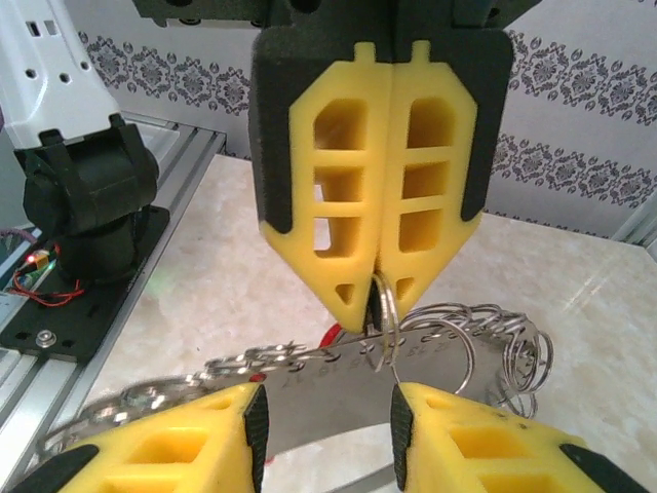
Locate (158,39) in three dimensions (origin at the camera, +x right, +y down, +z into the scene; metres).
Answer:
(-0.231, -0.286, 0.542)

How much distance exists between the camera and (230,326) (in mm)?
374

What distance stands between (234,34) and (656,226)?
0.741m

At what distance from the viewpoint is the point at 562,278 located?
547mm

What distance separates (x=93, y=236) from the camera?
1.069 feet

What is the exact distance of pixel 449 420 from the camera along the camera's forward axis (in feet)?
0.235

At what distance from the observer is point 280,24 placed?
0.077 meters

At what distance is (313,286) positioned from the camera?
92mm

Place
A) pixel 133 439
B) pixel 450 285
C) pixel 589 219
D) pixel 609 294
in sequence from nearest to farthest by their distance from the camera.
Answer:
pixel 133 439
pixel 450 285
pixel 609 294
pixel 589 219

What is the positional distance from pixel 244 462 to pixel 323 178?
6.0 cm

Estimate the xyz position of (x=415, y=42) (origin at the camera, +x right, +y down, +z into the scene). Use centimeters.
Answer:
(1.6, -3.9, 7.5)

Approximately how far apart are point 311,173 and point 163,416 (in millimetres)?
54

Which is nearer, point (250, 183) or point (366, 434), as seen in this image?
point (366, 434)

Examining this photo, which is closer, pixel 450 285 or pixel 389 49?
pixel 389 49

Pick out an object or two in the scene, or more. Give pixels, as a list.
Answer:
- flat metal strip (339,385)

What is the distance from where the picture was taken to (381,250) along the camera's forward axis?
3.62 inches

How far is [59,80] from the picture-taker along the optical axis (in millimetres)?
266

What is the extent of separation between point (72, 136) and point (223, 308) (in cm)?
19.0
